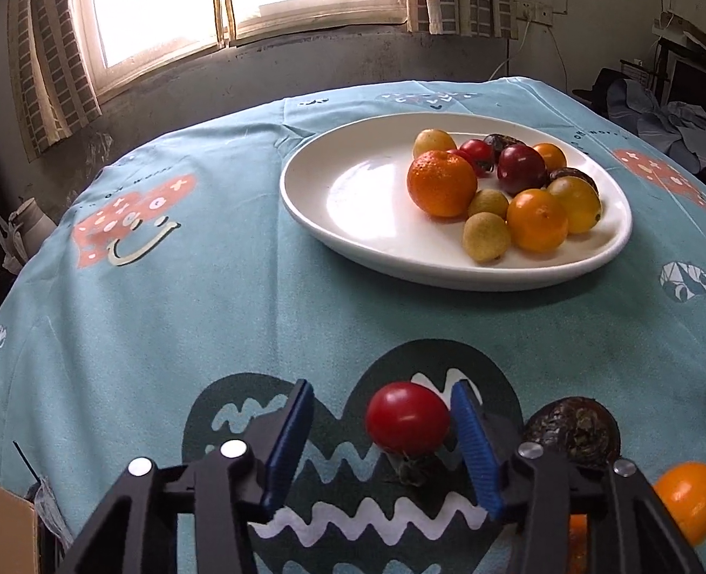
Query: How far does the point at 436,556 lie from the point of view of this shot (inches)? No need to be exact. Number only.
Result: 3
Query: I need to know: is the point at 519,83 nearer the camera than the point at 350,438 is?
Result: nope
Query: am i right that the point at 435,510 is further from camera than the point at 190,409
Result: nope
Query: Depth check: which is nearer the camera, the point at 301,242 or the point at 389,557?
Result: point at 389,557
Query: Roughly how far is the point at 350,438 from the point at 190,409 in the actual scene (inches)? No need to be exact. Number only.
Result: 3
